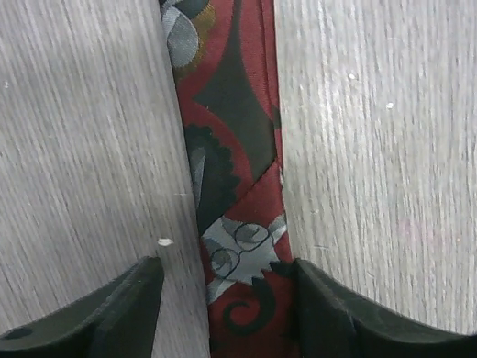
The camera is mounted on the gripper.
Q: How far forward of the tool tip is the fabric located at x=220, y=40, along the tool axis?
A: 39 mm
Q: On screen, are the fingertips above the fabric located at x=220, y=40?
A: no
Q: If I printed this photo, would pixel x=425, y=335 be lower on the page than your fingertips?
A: yes
